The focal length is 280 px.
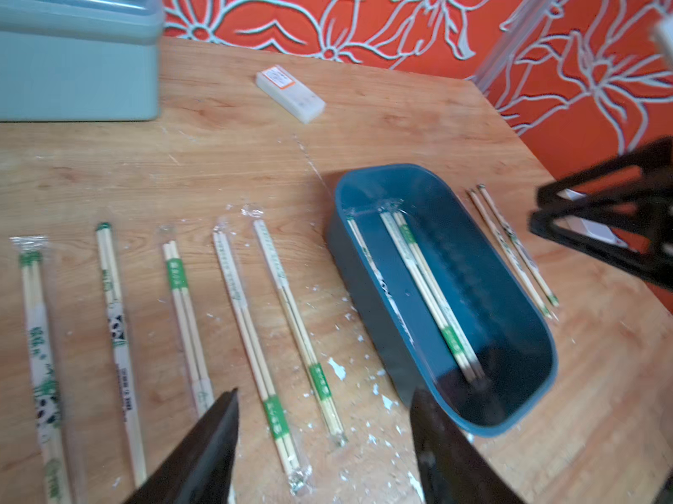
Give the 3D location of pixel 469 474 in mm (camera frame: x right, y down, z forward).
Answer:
(28, 45, 63)

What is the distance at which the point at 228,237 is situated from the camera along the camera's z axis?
278mm

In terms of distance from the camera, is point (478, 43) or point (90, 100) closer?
point (90, 100)

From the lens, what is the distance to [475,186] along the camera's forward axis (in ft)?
1.631

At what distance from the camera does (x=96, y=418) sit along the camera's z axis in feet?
0.593

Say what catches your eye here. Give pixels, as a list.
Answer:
- box (367, 297)

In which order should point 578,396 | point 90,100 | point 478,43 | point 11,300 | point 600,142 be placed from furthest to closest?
point 478,43 > point 600,142 > point 578,396 > point 90,100 > point 11,300

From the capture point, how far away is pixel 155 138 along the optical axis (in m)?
0.300

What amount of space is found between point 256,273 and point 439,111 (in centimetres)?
51.8

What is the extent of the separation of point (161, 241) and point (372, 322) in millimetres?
208

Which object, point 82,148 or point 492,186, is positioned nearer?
point 82,148

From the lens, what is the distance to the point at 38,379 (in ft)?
0.580

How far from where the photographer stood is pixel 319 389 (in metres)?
0.239

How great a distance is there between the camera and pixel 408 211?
380 millimetres

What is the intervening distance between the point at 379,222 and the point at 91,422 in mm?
314

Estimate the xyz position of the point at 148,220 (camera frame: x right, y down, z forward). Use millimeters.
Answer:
(-177, -28, 255)

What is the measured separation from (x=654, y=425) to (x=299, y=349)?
0.465 m

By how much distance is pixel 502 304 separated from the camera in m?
0.320
